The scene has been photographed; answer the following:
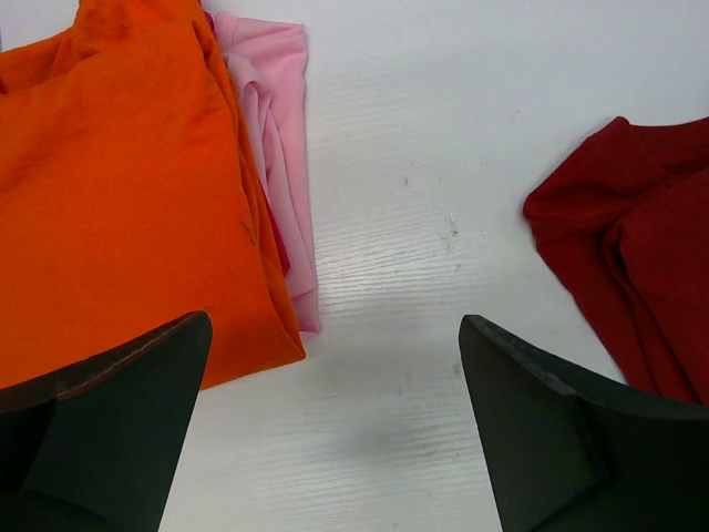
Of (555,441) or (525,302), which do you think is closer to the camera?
(555,441)

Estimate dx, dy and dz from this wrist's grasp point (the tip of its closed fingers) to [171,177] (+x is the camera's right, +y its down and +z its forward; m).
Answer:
(-0.083, -0.064, 0.064)

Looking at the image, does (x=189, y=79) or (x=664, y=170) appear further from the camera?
(x=664, y=170)

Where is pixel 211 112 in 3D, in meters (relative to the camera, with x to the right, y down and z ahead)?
(-0.067, -0.078, 0.209)

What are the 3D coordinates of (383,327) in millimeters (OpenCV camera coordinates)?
(21, 34, 271)

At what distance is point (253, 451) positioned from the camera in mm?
271

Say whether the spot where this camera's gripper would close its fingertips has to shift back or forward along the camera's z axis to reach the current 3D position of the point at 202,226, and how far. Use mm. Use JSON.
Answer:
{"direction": "forward", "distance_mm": 56}

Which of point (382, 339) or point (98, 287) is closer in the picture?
point (98, 287)

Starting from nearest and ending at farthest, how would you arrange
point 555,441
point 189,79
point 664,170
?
point 555,441 → point 189,79 → point 664,170

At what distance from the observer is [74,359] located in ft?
0.707

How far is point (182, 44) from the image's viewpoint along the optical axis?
0.204 metres

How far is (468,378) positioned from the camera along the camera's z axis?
14.0cm

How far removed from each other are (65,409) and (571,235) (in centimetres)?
26.2

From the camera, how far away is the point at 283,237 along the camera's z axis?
0.851 ft

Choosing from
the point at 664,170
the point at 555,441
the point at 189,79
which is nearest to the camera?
the point at 555,441

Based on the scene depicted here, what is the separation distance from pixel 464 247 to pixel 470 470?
0.447ft

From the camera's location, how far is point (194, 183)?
0.688 feet

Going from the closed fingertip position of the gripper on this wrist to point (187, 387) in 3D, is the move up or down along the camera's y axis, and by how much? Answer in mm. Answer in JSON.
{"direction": "down", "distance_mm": 18}

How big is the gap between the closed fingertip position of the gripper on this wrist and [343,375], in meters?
0.130

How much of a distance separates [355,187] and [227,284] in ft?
0.380

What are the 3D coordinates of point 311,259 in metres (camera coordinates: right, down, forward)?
(-0.024, -0.008, 0.273)

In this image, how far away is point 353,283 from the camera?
27.4 centimetres

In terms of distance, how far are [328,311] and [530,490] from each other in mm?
188

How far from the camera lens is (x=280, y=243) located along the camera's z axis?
0.810 feet

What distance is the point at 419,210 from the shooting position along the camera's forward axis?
275mm

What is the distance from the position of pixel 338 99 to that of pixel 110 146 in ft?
0.459

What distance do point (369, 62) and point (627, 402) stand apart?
0.267 metres
